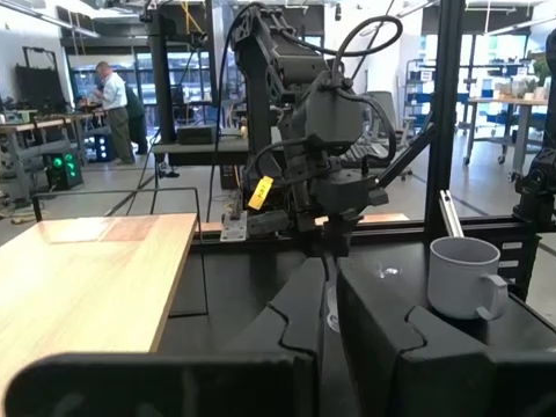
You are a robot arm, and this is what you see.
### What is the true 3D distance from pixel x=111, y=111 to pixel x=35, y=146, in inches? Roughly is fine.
Estimated: 38 inches.

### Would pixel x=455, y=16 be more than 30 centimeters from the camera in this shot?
Yes

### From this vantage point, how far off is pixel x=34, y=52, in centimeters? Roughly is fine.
470 centimeters, roughly.

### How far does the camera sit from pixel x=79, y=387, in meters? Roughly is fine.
It's roughly 0.04 meters from the lens.

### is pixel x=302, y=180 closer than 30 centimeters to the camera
No

